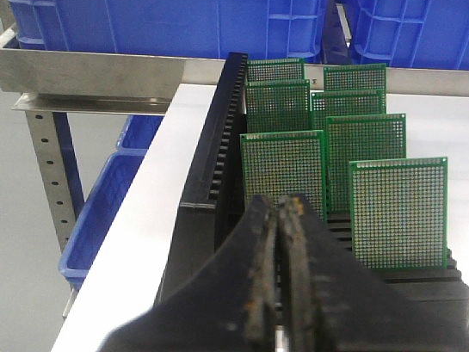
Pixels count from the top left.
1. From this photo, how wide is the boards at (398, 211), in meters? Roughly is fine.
Probably around 0.06 meters.
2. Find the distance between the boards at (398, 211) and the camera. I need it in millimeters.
I'd estimate 272 millimeters.
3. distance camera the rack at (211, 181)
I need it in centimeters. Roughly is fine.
24 centimeters from the camera.
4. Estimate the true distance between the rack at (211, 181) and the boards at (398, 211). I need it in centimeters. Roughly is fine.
roughly 12 centimeters
